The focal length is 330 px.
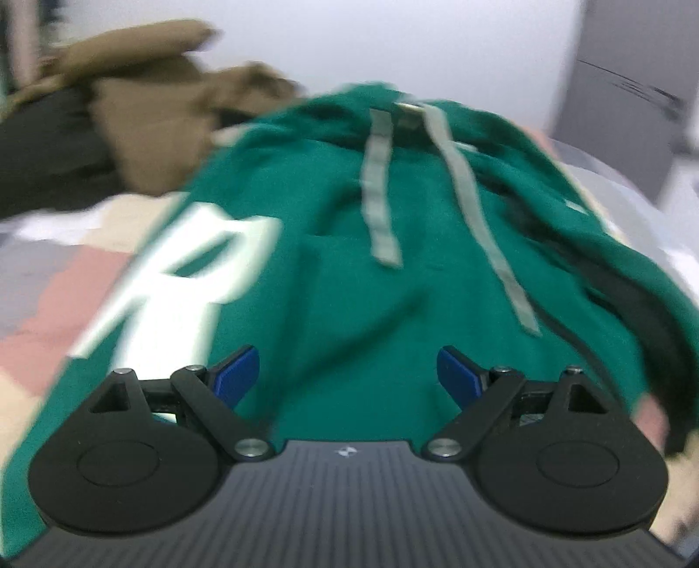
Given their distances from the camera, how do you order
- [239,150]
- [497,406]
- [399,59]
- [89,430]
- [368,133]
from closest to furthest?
[89,430] < [497,406] < [239,150] < [368,133] < [399,59]

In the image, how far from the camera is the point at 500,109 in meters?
1.54

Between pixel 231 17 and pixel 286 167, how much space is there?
153.7 cm

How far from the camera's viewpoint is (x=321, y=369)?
0.19 m

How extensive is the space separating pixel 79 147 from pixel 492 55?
1.83m

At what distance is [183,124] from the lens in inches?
14.63

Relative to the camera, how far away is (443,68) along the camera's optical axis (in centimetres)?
140.4

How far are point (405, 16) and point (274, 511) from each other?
70.57 inches

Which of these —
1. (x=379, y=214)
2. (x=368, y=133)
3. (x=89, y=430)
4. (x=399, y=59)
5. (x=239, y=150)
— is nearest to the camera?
(x=89, y=430)

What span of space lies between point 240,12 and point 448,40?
1061mm

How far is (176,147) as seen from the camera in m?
0.35

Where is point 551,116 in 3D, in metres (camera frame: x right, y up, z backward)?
(1.251, 0.987, -1.521)

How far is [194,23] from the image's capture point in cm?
36.2

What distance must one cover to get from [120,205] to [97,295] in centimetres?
15.3

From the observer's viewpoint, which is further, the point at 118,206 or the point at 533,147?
the point at 533,147

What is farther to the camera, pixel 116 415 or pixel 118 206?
pixel 118 206

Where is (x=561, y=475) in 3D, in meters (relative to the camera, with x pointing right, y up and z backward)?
(0.041, -0.038, -0.044)

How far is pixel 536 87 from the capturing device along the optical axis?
4.613ft

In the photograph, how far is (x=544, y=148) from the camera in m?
0.61

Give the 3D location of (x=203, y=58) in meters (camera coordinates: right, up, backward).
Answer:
(-0.750, 1.157, -1.315)

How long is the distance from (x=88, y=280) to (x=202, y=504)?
32.6 centimetres

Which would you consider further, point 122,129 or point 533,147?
point 533,147

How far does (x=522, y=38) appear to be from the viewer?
121.1 cm
